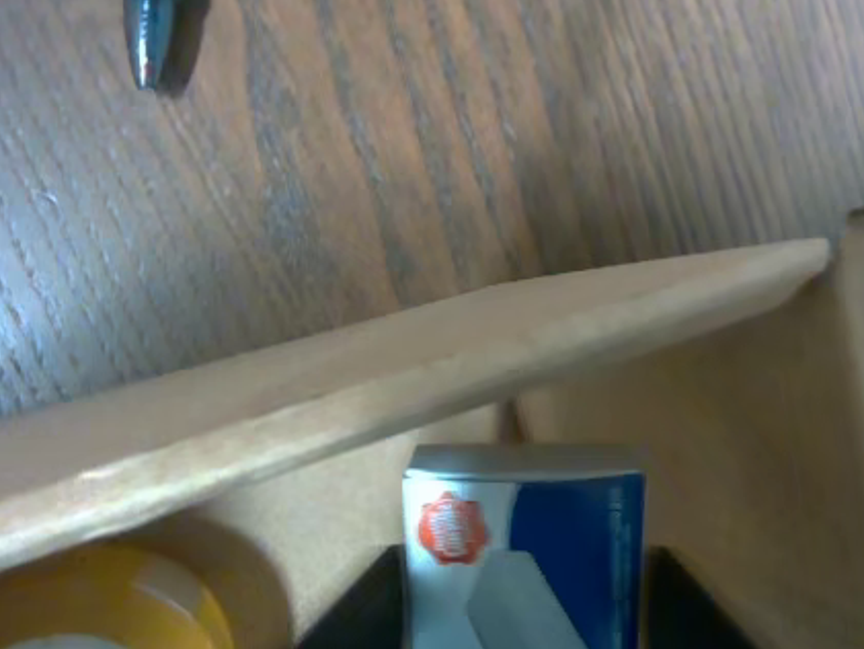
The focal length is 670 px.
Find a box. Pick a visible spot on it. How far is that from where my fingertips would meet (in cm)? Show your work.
Where the fingertips would meet: at (515, 581), depth ~ 9.5 cm
Box: at (524, 512), depth ~ 7.9 cm
Ahead = object depth - fingertip depth = 7.9 - 9.5 = -1.6 cm
Right of the fingertips ~ 0.1 cm
Down from the fingertips ~ -1.4 cm
Distance = sqrt(ahead**2 + right**2 + down**2) = sqrt((-1.6)**2 + 0.1**2 + (-1.4)**2) = 2.1 cm
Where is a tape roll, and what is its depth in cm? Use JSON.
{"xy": [103, 602], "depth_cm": 11.2}
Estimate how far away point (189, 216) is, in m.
0.130
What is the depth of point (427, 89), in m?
0.147
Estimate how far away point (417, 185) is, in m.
0.147
